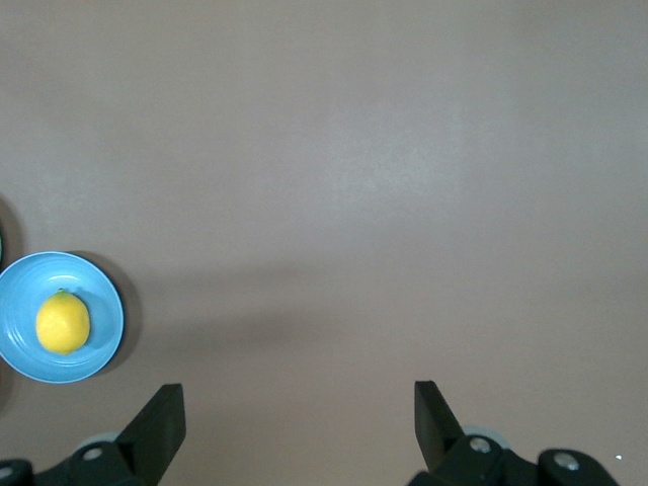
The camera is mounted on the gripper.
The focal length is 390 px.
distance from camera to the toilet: not in frame
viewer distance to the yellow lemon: 21.3 inches
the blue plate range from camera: 23.1 inches
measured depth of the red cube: red cube not visible
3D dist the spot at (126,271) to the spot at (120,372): 6.3 inches
